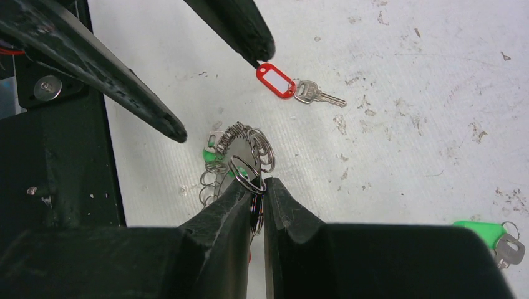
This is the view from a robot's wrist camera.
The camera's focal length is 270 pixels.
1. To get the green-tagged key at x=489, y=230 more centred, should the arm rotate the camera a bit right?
yes
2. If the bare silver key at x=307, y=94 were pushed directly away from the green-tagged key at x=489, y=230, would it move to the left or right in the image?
left
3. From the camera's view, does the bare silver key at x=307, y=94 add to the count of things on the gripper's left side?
no
